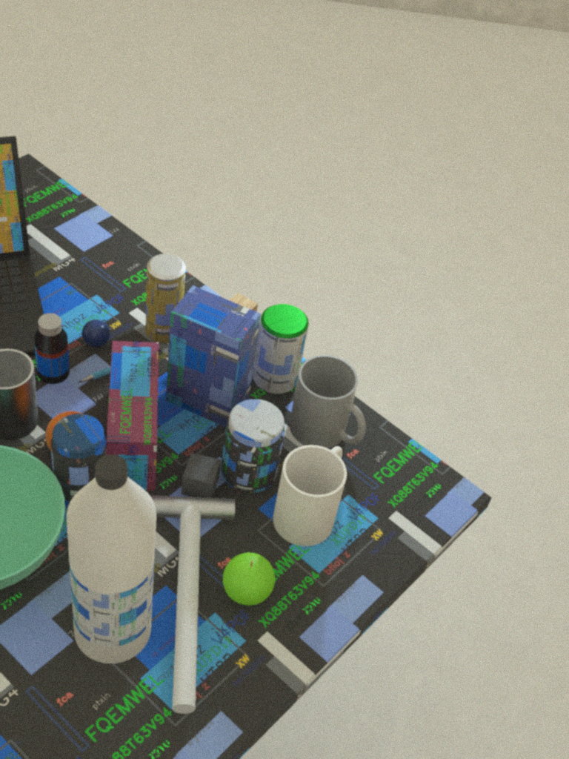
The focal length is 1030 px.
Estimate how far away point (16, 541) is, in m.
1.248
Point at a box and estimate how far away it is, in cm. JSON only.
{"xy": [210, 354], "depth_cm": 132.3}
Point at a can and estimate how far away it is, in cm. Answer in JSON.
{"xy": [163, 294], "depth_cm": 142.5}
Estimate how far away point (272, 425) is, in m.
1.279
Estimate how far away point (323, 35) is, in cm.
357.7
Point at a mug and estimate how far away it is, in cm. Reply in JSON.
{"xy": [323, 412], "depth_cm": 134.8}
